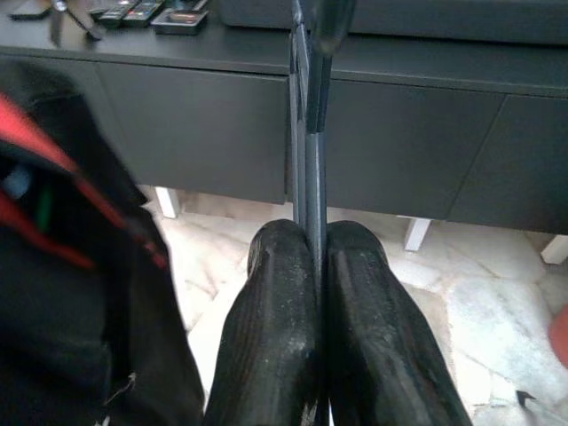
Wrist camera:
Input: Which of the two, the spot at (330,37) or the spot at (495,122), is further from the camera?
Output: spot at (495,122)
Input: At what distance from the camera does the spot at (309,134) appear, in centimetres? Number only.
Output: 9.1
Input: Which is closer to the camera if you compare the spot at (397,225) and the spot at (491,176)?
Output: spot at (491,176)
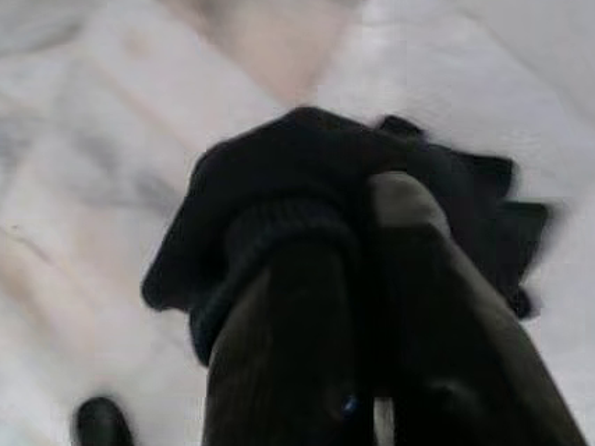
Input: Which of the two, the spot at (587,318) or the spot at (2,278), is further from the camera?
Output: spot at (2,278)
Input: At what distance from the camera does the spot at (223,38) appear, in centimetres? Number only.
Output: 66.9
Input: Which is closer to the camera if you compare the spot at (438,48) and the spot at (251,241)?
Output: spot at (251,241)
